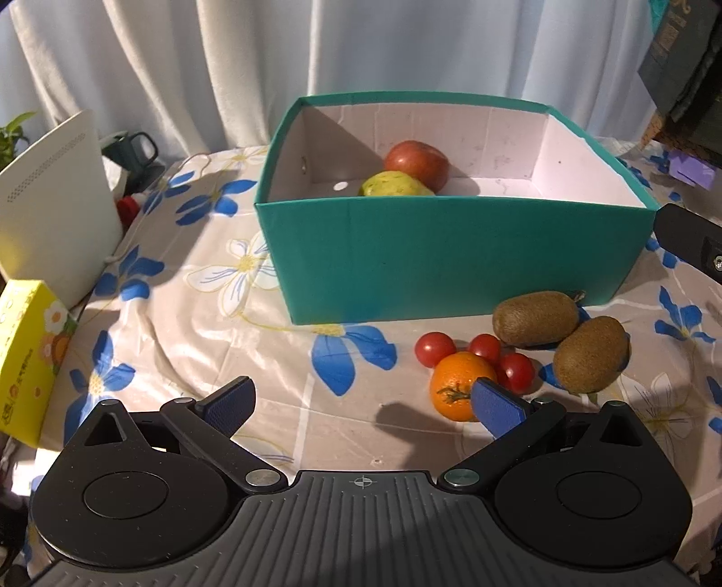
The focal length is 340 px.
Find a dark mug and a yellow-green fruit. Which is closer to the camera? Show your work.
Dark mug: pixel (132, 151), depth ≈ 39.8 cm
Yellow-green fruit: pixel (392, 185), depth ≈ 26.5 cm
Compare the depths: 26.5 < 39.8
Answer: yellow-green fruit
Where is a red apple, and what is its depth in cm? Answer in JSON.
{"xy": [417, 163], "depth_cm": 30.4}
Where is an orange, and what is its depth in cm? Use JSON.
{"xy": [458, 386], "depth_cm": 17.8}
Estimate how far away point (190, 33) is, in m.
0.32
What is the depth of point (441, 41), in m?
0.36
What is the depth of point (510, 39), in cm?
35.1
